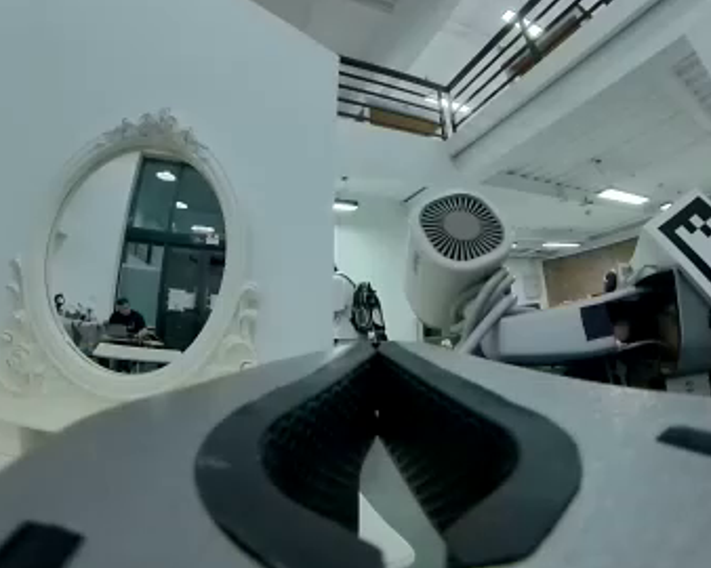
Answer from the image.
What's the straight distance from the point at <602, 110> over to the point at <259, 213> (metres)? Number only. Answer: 2.70
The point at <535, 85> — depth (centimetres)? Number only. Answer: 199
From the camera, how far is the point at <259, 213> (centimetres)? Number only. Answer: 81
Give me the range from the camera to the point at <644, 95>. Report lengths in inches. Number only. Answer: 64
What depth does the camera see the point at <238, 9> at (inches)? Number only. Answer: 33
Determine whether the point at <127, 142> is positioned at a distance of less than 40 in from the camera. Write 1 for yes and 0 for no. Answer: 1
